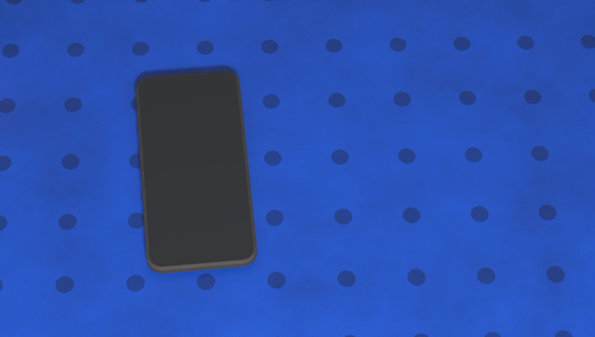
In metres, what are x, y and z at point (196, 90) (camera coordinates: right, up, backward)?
(-0.068, 0.052, -1.021)

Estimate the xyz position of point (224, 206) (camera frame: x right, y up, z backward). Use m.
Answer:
(-0.047, -0.024, -0.978)

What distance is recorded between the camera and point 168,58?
41.05 inches

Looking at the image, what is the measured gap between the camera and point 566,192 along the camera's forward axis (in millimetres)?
998

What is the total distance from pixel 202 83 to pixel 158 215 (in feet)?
0.343

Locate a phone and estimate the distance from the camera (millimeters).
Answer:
(194,173), 989 millimeters

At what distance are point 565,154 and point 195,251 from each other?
0.257m

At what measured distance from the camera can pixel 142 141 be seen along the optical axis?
3.281ft

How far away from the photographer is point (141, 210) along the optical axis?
3.229ft

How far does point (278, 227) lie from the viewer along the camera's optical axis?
98.0cm

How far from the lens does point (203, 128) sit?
1.006 meters

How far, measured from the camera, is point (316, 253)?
3.187ft

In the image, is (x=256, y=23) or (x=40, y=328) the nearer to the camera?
(x=40, y=328)

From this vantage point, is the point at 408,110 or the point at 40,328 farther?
the point at 408,110

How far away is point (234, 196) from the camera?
38.64 inches

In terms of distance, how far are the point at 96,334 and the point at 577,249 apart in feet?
1.022

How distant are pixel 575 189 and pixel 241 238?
0.224m
